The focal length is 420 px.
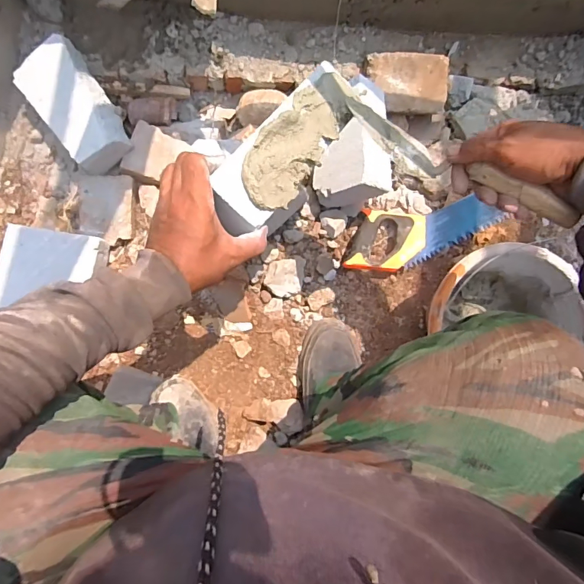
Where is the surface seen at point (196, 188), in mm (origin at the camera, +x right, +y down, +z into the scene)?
(-93, -102, 395)

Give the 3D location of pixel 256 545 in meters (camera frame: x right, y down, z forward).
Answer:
(-0.021, 0.148, 0.267)

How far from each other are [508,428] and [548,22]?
0.814 m

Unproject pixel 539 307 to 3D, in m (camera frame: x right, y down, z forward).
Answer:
(0.413, 0.020, 0.710)

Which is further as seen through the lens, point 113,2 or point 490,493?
point 113,2

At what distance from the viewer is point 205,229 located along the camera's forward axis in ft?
1.304

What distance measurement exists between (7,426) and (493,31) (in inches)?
37.77

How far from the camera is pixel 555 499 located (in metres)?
0.334

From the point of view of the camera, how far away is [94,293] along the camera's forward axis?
13.87 inches

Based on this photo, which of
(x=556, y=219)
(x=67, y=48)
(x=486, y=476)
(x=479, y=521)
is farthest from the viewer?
(x=67, y=48)

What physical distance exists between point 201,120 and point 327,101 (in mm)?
391

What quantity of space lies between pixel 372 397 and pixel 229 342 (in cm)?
41.4

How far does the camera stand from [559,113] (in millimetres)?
871

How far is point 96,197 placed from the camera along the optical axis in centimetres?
73.2

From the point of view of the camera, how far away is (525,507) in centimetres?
33.4

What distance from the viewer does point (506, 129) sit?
1.371ft

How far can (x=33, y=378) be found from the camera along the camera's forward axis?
31.8 cm

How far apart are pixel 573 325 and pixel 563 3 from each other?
54.9 cm

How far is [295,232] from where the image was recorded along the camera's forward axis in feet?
2.497

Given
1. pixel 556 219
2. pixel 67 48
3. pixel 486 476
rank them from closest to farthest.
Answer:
pixel 486 476 < pixel 556 219 < pixel 67 48

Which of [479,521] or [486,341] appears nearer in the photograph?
[479,521]

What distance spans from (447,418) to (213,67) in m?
0.712
